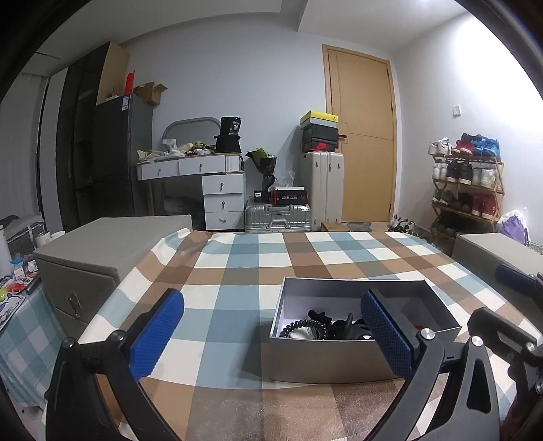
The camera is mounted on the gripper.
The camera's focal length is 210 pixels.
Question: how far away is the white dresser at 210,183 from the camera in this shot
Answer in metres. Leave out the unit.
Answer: 1.60

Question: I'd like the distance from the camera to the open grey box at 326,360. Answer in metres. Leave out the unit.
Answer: 0.14

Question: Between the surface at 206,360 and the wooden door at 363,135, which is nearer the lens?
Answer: surface at 206,360

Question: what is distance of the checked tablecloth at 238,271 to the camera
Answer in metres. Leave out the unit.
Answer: 0.37

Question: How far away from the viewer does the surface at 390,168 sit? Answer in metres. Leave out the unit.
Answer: 2.12

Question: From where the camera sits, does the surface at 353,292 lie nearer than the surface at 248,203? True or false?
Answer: True.

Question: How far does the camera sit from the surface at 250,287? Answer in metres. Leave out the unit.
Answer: 0.32

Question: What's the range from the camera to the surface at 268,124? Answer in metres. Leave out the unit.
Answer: 1.90

